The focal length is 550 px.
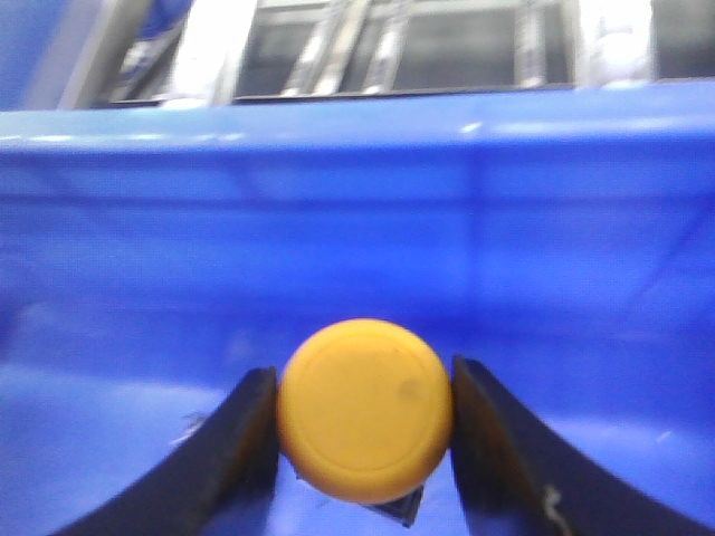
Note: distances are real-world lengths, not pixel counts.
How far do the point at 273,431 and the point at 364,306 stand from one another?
0.509 feet

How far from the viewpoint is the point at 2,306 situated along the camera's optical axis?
301 millimetres

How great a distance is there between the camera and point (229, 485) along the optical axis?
0.247 ft

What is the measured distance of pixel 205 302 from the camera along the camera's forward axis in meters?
0.26

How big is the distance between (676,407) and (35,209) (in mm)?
262

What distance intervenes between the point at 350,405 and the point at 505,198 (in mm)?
75

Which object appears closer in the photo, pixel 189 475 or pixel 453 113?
pixel 189 475

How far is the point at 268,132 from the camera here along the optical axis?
14.3 centimetres

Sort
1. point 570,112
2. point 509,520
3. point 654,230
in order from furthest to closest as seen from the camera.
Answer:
point 654,230, point 570,112, point 509,520

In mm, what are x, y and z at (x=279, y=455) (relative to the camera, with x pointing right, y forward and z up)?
(-12, 80, -29)

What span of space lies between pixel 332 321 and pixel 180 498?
0.19 m

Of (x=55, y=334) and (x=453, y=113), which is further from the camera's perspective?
(x=55, y=334)

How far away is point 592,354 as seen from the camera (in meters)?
0.25

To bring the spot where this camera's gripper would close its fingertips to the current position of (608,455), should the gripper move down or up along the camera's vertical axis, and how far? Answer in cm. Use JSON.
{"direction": "down", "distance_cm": 5.1}

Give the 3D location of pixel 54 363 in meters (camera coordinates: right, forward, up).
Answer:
(-0.164, 0.295, -0.057)

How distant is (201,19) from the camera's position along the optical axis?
0.44 metres

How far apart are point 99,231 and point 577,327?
19.3 centimetres

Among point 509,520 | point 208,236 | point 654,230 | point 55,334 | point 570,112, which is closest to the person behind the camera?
point 509,520

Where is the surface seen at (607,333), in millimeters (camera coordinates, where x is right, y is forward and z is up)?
(104, 234, -33)

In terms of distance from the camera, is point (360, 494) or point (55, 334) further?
point (55, 334)

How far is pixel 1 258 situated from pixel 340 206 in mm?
168

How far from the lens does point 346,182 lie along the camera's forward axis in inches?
5.96

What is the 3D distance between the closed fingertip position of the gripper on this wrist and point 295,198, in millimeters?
70

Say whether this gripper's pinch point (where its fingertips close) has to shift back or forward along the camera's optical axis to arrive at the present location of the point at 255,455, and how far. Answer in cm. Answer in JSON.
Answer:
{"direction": "back", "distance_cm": 3.7}

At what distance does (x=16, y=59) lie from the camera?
15.33 inches

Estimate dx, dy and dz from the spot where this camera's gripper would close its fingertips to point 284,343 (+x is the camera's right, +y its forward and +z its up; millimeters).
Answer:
(-40, 158, -12)

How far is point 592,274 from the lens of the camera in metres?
0.18
